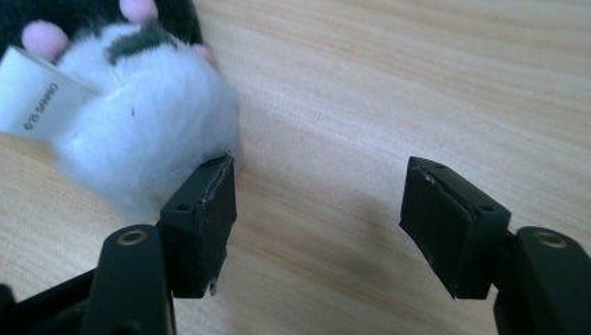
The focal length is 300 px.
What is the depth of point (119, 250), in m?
0.059
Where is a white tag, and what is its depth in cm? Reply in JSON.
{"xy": [43, 97], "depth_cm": 6.4}
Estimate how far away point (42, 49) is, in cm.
7.9
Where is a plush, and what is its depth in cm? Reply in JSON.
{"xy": [156, 124], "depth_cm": 7.4}
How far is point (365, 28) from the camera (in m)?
0.140
